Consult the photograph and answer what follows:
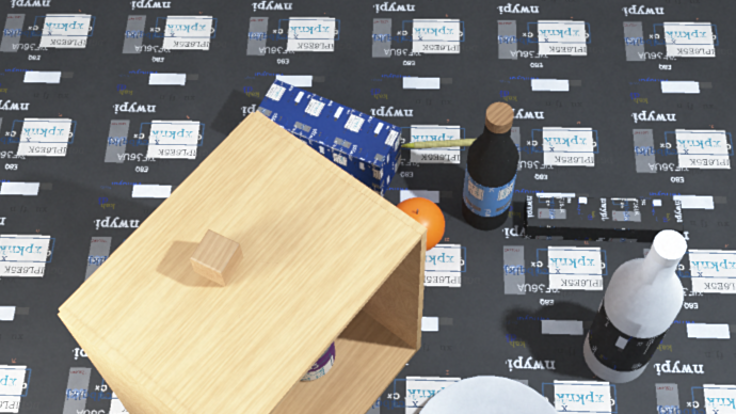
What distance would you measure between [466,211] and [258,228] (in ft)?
1.33

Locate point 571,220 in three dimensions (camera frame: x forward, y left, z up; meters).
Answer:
(1.380, -0.249, -0.016)

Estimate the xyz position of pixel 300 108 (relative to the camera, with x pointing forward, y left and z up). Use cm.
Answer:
(140.1, 8.5, 12.3)

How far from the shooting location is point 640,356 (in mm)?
1245

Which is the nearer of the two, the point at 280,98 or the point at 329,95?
the point at 280,98

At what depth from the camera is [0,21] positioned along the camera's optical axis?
62.29 inches

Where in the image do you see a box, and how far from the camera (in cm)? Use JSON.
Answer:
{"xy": [600, 219], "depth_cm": 138.0}

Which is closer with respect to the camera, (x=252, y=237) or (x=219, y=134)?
(x=252, y=237)

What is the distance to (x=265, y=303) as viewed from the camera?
1029mm

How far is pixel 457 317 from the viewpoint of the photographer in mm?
1365

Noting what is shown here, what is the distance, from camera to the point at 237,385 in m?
0.99

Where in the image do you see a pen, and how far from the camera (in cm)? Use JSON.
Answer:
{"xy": [440, 143], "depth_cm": 146.5}

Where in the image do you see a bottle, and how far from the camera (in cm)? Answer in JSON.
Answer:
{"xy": [636, 312], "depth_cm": 115.1}

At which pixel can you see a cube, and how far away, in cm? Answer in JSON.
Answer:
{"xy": [217, 257], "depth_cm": 101.4}

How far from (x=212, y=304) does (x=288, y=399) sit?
319 mm

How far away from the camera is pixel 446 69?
152.8 centimetres

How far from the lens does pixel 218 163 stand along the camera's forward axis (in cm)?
109.7

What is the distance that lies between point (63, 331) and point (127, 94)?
34.4 cm

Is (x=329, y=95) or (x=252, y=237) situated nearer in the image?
(x=252, y=237)

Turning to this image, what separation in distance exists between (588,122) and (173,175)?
55.0 cm

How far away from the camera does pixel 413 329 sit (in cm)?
128.6
